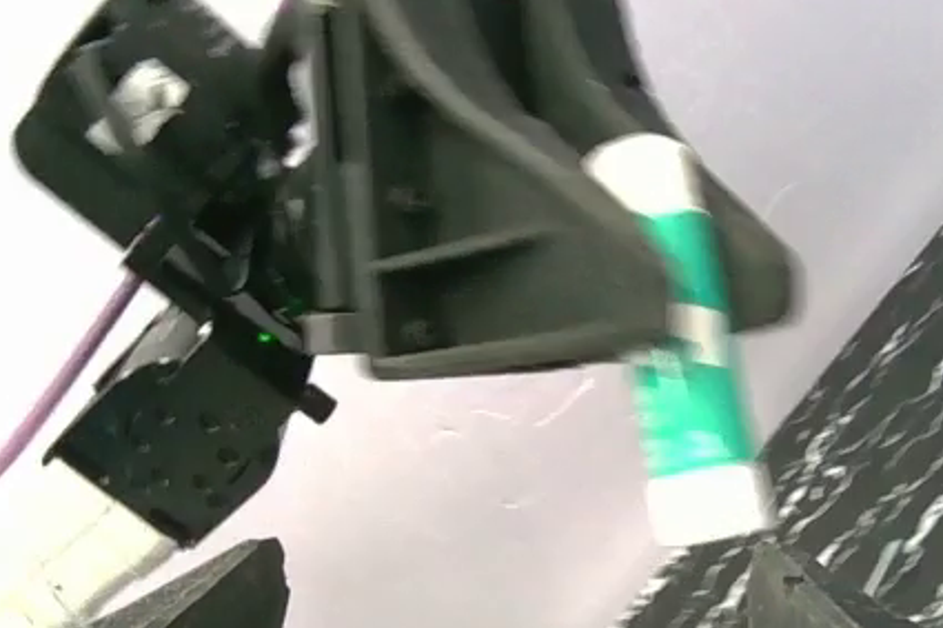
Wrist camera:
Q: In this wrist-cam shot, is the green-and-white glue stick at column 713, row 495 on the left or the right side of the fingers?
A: Right.
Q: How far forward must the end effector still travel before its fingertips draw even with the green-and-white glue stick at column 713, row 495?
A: 19 mm.
